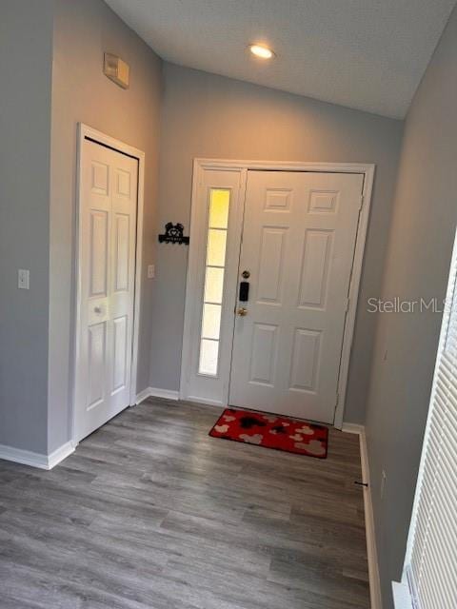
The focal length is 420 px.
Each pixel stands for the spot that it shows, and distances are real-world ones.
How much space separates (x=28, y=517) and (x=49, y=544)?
25 cm

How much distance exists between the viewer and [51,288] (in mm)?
2410

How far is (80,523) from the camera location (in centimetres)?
210

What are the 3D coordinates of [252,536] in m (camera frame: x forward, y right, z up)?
(2.12, 0.12, -1.18)

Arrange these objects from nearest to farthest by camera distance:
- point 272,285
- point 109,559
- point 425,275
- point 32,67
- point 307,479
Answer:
point 425,275, point 109,559, point 32,67, point 307,479, point 272,285

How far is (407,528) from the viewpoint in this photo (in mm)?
1374

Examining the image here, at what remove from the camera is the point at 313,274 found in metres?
3.35

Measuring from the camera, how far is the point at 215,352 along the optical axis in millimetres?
3666

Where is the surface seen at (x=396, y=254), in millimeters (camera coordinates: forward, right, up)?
(2475, 997, 297)

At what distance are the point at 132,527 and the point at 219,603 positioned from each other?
601 mm

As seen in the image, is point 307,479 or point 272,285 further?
point 272,285

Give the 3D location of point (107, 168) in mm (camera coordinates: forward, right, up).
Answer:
(2814, -819, 916)

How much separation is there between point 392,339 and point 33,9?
2.59 m

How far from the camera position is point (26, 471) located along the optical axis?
2.50 m

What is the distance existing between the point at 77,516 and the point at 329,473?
1.58 m

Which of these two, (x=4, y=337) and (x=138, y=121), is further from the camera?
(x=138, y=121)

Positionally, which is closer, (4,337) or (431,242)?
(431,242)

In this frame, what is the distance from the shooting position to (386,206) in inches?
124

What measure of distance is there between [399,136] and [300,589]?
2.92 metres

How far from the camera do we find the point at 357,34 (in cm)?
199

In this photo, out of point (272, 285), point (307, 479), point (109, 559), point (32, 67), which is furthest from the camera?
point (272, 285)

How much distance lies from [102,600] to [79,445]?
4.17 ft

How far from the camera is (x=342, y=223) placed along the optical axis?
3246 millimetres
